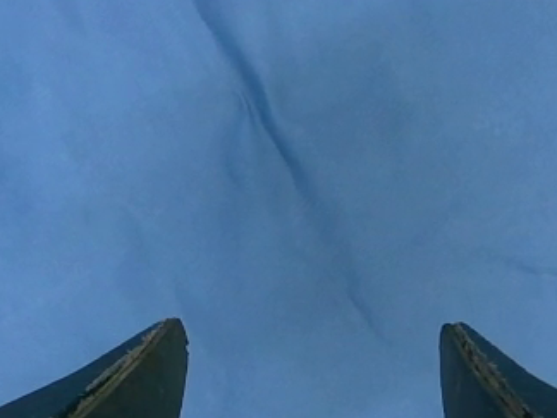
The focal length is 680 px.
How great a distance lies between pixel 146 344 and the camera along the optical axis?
125 millimetres

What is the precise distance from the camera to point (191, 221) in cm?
28.2

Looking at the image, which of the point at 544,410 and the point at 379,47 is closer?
the point at 544,410

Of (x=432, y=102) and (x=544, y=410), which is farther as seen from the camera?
(x=432, y=102)

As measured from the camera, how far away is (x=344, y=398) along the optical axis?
0.287m

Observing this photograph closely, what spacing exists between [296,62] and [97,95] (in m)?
0.080

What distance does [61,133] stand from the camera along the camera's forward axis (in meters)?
0.281

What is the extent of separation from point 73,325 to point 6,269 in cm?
3.6

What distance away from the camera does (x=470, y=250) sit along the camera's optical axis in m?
0.279

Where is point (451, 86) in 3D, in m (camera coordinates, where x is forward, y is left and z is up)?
(0.273, -0.070, 0.049)

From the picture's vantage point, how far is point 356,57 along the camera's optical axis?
0.273m

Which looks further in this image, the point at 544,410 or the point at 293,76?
the point at 293,76

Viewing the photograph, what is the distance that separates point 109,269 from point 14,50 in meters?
0.093

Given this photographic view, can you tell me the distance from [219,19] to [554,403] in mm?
218

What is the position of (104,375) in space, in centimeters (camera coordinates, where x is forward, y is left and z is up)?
(10.8, 2.7, -2.6)

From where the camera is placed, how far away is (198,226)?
282 mm

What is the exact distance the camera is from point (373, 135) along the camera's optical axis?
0.905ft

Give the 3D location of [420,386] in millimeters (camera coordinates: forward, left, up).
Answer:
(285, -61, -77)

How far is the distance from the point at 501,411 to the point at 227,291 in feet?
0.660

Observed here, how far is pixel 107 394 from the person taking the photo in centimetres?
10.0

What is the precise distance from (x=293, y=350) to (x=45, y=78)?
148 mm
